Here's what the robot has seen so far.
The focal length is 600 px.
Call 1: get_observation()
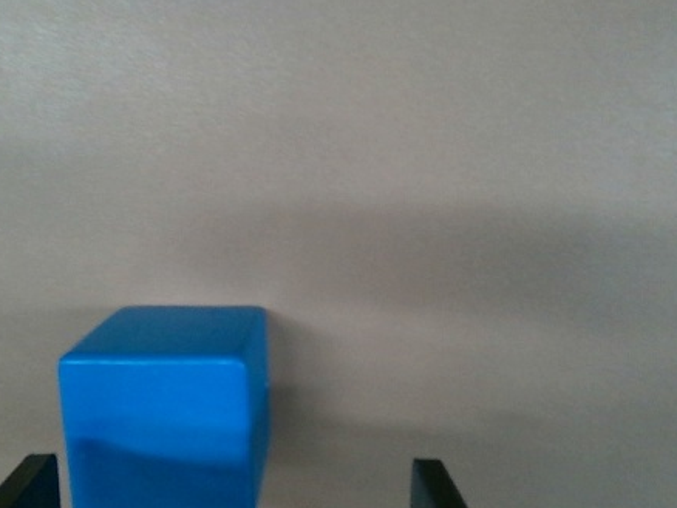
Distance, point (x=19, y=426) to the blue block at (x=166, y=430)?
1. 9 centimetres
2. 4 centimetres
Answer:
1.
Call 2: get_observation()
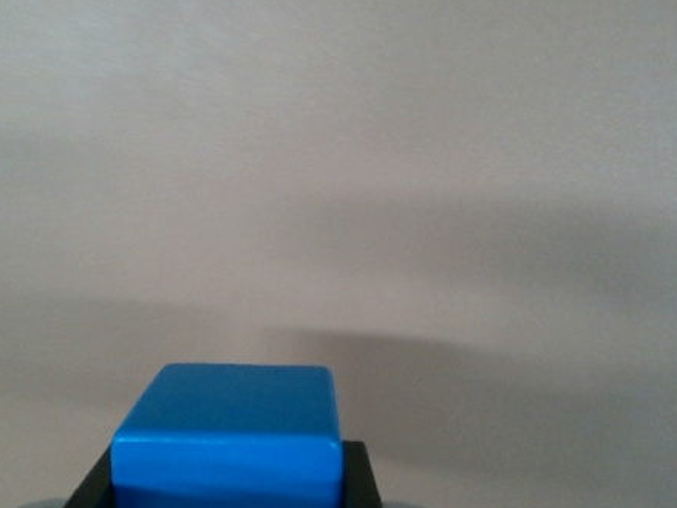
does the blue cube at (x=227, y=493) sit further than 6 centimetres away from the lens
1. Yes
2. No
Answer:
1.
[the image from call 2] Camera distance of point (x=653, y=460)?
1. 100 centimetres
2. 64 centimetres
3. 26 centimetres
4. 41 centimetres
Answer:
3.
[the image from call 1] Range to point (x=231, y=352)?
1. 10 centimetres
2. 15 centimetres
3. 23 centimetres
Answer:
2.
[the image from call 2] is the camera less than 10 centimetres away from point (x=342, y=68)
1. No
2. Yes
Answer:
1.
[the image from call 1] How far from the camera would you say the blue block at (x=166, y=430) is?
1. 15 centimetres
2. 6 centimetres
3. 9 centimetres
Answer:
1.
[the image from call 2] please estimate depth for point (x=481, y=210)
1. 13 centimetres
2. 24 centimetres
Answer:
2.
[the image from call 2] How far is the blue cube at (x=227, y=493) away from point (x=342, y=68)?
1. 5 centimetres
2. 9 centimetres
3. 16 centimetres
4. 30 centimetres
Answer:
3.
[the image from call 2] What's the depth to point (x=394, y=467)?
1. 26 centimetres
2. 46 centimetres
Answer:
1.
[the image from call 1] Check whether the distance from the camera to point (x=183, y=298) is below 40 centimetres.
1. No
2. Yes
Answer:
2.
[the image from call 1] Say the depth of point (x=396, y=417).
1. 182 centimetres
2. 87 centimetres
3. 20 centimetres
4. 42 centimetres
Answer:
3.
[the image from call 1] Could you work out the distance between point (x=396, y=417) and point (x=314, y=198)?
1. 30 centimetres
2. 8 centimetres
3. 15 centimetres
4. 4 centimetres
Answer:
2.
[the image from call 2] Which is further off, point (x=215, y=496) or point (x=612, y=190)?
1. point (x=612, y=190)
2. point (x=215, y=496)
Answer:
1.
